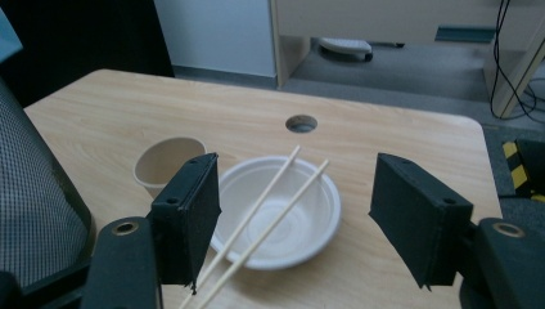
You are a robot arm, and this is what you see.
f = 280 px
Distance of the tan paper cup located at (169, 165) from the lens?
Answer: 31.3 cm.
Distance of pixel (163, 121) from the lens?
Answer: 48.6 cm.
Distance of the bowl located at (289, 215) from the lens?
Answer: 31.1 cm.
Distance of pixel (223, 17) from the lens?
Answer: 156.7 cm.
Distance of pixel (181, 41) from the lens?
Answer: 178.9 cm.
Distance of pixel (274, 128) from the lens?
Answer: 44.3 cm.
